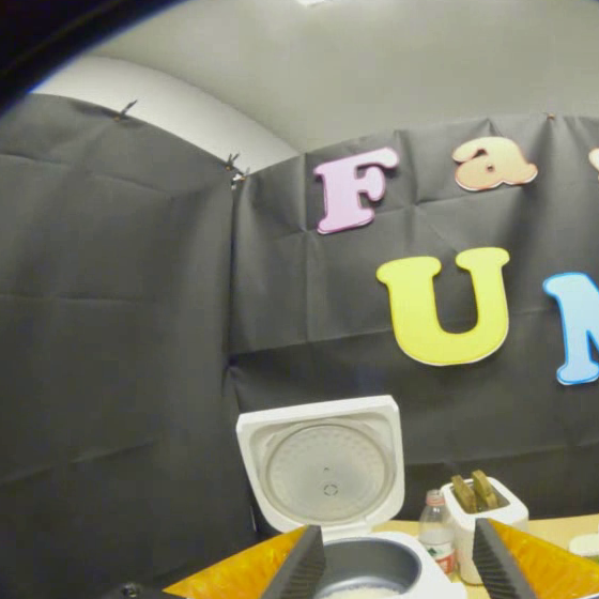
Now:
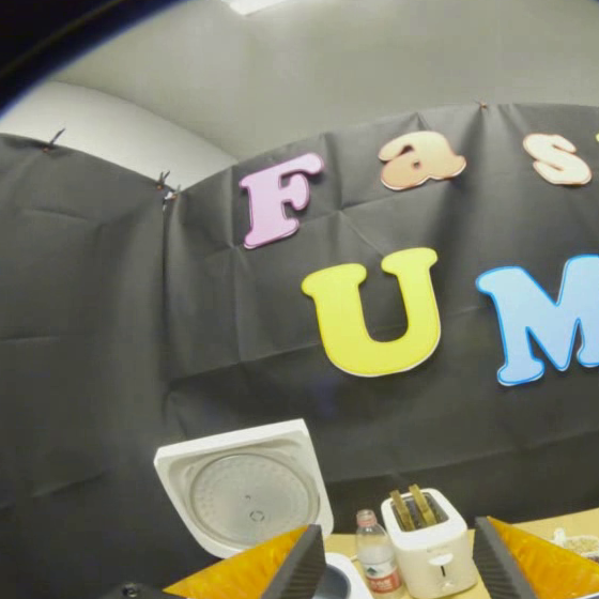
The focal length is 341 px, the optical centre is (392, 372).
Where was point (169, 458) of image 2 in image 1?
[254, 424]
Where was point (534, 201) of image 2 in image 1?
[598, 212]
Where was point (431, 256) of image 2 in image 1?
[504, 256]
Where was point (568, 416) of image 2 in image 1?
out of view
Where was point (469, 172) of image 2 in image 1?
[539, 180]
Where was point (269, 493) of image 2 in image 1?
[347, 467]
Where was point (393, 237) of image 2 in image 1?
[466, 235]
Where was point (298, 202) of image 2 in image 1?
[374, 194]
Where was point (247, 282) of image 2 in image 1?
[319, 266]
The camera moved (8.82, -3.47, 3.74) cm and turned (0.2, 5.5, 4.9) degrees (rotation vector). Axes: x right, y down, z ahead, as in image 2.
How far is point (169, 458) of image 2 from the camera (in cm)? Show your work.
Match in image 1: (254, 424)
Lens distortion: too large to triangulate
Depth by eye ≈ 41.2 cm
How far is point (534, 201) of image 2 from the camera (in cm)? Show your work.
Match in image 1: (598, 212)
Lens distortion: too large to triangulate
Depth by eye ≈ 76.7 cm
